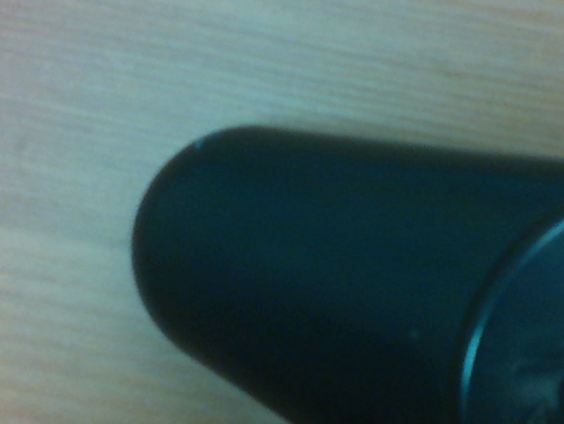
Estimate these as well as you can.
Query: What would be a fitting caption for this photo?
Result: A blurry close-up of a dark, smooth object with a curved rim at the right, on a pale wood-grain surface.
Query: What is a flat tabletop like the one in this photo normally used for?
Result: It is normally used for putting things on, such as while working or eating.
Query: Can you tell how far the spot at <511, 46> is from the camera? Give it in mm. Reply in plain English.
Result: Close to 140mm.
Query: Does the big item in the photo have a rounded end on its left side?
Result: Yes, its left end is rounded.
